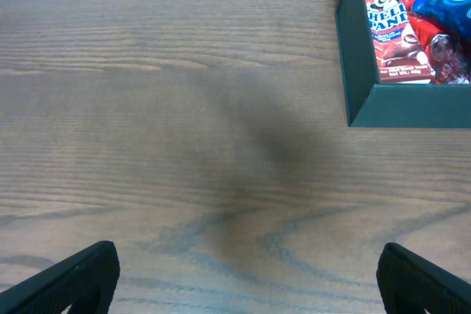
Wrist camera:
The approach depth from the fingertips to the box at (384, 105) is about 19.9cm.
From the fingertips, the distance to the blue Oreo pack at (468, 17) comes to 37.7cm.
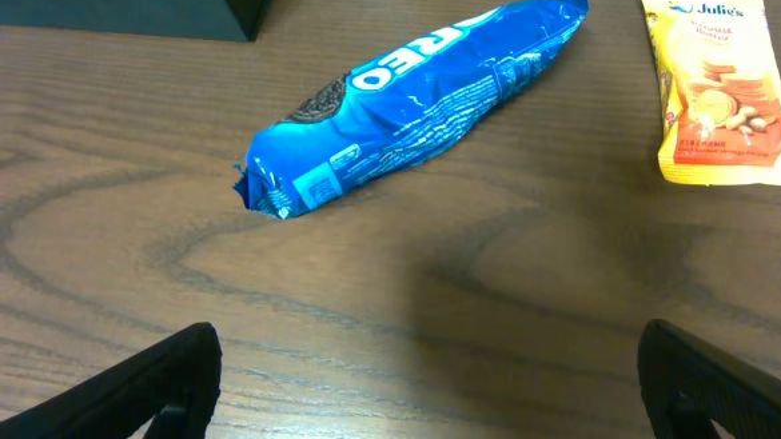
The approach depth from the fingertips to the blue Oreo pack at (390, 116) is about 11.8cm.
